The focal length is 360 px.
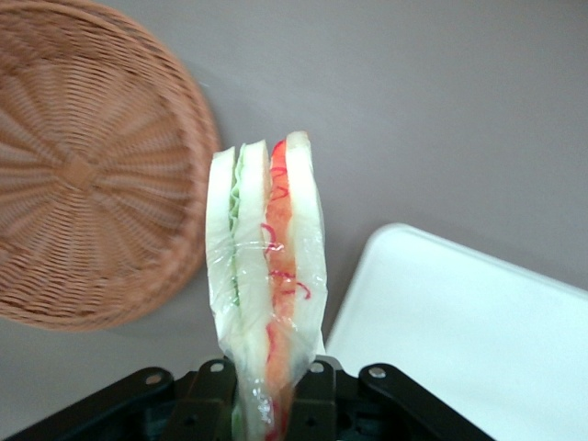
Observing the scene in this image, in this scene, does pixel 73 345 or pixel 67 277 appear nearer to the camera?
pixel 67 277

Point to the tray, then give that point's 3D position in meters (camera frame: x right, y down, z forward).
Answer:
(459, 322), at (0.182, 0.108, 0.396)

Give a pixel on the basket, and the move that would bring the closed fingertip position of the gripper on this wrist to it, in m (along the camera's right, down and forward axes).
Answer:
[84,175], offset (-0.199, -0.101, 0.188)

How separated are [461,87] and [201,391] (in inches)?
14.67

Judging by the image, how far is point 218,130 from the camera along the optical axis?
1.180 ft

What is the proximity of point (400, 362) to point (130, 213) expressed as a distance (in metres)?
0.333

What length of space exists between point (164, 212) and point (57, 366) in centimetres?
22.1

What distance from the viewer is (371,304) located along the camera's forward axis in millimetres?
390

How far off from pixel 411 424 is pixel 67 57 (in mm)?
404

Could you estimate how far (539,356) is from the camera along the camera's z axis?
406mm

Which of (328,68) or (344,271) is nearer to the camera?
(328,68)

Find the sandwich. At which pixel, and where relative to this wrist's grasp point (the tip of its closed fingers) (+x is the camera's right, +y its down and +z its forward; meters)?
(267,266), offset (0.001, -0.036, -0.019)

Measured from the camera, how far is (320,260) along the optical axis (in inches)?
5.76

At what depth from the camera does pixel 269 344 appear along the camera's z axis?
128 millimetres

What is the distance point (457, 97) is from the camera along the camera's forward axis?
360 millimetres

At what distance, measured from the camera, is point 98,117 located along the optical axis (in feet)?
1.125

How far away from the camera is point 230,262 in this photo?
152 mm

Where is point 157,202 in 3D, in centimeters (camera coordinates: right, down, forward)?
(-13.9, -2.3, 35.6)

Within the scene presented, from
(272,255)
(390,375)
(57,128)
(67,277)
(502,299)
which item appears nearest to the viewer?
(390,375)

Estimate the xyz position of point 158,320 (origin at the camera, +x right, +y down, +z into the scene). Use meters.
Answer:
(-0.152, 0.104, 0.390)
